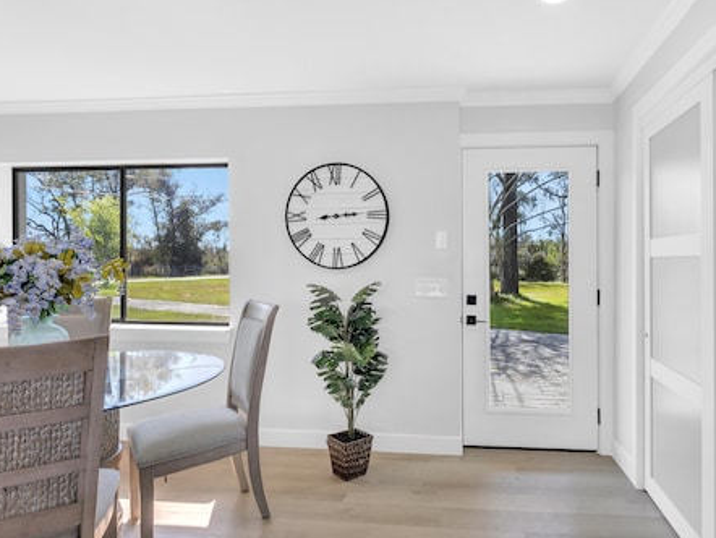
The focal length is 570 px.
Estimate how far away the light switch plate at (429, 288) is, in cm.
365.6
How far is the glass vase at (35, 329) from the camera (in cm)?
209.2
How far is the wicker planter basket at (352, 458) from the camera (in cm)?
321.5
